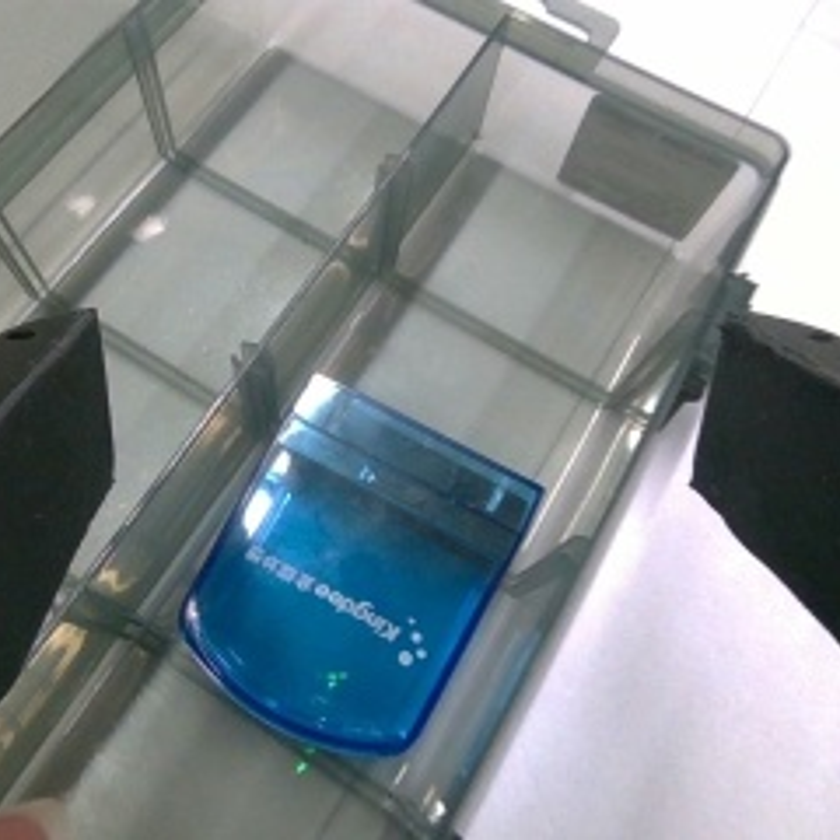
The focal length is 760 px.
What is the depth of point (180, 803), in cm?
14.0
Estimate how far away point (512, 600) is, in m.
0.157
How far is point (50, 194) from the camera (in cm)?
18.6
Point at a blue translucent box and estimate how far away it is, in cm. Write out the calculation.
Location: (376, 530)
Edge pixels: (273, 721), (427, 431)
Size in the image = √((427 − 273)² + (721 − 431)²) = 328 px
Real size ≈ 6.1 cm
Depth = focal length × real size / size in the image = 760 × 6.1 / 328 = 14.1 cm
